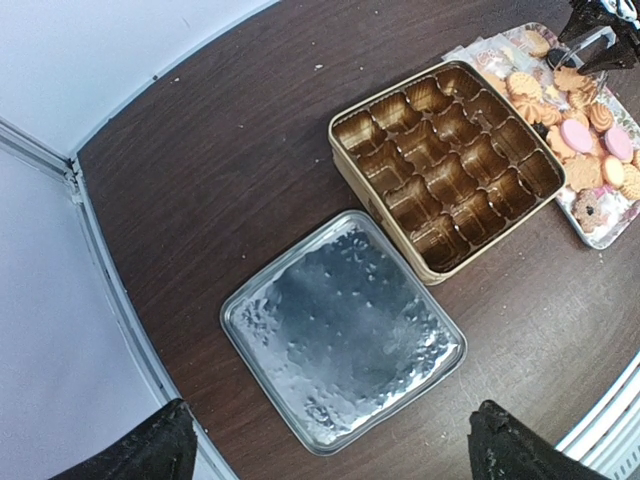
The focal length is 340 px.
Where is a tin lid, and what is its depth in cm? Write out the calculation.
Location: (338, 330)
Edge pixels: (285, 253), (397, 410)
Span in the image = √((397 - 285)² + (410 - 253)²) = 193 px
Physical span ≈ 19.2 cm
Depth = focal length × physical span / span in the image = 340 × 19.2 / 193 = 33.8 cm
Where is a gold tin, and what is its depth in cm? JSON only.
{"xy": [436, 154], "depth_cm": 31.8}
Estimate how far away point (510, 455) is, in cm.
6.7
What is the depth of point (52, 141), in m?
0.398
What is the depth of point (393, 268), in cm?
32.3
